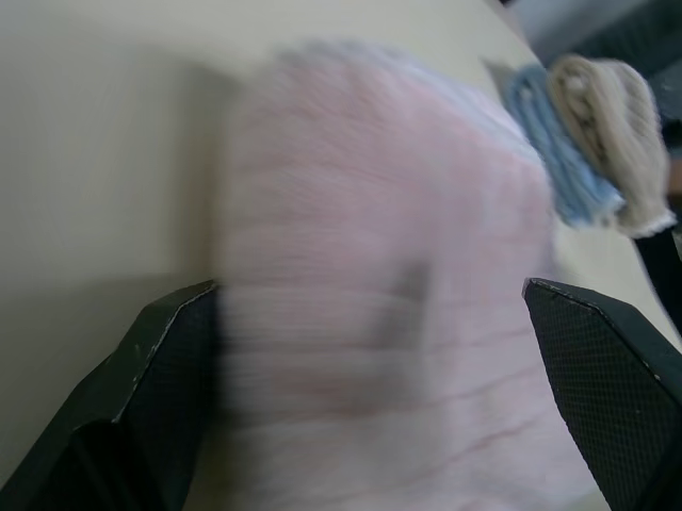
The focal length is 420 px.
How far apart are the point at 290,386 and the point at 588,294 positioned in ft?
0.195

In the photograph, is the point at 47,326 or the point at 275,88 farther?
the point at 275,88

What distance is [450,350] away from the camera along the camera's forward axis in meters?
0.116

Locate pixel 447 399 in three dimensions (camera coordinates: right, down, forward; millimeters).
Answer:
(28, 37, 110)

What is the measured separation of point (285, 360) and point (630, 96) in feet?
1.528

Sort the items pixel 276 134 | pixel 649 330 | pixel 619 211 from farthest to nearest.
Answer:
pixel 619 211
pixel 276 134
pixel 649 330

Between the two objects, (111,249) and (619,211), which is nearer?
(111,249)

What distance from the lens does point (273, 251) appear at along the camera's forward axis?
8.3 centimetres

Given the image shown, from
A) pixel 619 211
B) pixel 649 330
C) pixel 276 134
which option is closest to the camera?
pixel 649 330

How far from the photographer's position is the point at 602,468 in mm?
72

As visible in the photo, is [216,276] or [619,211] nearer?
[216,276]

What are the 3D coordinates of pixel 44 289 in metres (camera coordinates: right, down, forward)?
(-0.053, 0.006, 0.074)

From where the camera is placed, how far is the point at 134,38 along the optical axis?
10.7 centimetres

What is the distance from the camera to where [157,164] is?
0.095 m

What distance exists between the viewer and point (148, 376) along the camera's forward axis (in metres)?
0.062

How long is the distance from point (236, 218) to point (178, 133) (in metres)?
0.030

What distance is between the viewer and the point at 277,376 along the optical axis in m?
0.078

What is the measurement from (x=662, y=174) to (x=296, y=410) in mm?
438

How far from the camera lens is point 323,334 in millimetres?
82

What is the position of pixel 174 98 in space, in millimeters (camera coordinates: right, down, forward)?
(-42, -40, 104)

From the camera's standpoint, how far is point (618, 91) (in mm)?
386
